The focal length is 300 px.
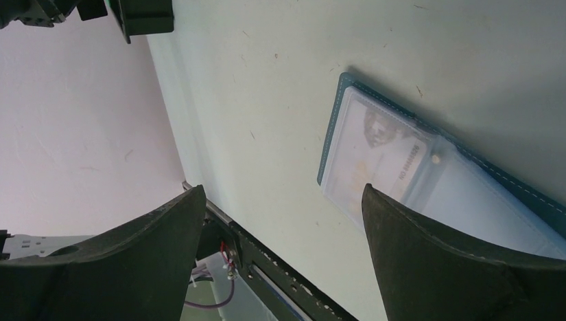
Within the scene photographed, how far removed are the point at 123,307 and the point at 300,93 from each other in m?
0.207

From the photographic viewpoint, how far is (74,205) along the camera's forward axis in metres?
0.733

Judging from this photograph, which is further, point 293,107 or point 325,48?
point 293,107

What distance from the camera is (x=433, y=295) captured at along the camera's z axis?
0.077 m

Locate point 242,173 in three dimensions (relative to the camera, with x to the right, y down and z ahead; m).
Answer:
(-0.058, 0.019, 0.424)

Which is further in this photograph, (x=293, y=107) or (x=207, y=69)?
(x=207, y=69)

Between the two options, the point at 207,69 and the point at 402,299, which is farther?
the point at 207,69

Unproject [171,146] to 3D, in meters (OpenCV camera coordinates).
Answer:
(-0.315, -0.039, 0.839)

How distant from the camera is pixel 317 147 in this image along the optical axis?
253mm

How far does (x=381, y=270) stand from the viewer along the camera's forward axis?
0.384 ft

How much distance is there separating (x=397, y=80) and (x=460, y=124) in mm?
43

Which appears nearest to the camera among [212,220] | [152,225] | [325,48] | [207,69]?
[152,225]

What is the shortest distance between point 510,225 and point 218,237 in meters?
0.531

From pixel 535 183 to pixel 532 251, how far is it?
0.032 m

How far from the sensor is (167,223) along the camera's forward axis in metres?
0.100

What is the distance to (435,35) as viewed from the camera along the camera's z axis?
14.1cm

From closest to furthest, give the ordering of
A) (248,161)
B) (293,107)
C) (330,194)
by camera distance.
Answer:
(330,194) → (293,107) → (248,161)

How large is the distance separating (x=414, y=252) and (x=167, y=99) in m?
0.731

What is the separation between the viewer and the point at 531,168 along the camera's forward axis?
124mm

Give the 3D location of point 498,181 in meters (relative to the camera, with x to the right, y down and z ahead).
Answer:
(0.101, 0.010, 0.136)

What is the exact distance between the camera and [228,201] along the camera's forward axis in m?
0.529

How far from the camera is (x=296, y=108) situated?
0.261m

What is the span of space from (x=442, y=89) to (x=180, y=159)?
80.7 cm
